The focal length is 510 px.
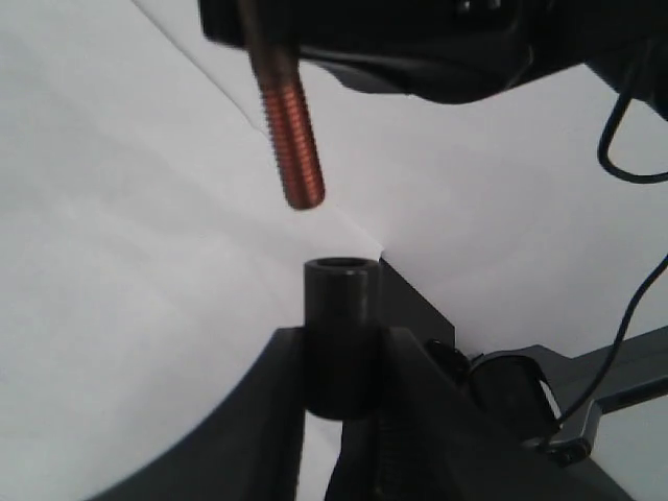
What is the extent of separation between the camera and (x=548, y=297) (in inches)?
27.31

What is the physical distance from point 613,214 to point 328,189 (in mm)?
358

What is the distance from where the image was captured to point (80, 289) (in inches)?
14.61

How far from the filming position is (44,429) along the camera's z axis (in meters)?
0.298

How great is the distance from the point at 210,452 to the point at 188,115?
1.942 ft

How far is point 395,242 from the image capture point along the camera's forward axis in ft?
2.368

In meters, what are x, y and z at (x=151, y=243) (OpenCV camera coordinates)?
(-0.158, 0.014, 0.446)

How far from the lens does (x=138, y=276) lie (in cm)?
41.4

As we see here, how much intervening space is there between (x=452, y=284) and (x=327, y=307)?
2.105 ft

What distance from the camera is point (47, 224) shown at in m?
0.385

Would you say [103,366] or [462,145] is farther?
[462,145]

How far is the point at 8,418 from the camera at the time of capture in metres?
0.289

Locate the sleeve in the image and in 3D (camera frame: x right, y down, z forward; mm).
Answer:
(339, 346), at (1, 25, 108)

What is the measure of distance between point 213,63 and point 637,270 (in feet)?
1.982

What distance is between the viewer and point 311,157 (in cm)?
10.9

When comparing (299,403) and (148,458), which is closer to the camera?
(299,403)

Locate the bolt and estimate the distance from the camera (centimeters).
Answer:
(293,146), 10.6 centimeters

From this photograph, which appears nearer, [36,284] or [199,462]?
[199,462]

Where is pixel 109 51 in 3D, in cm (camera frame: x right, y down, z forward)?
(-25.3, -19.8, 58.3)
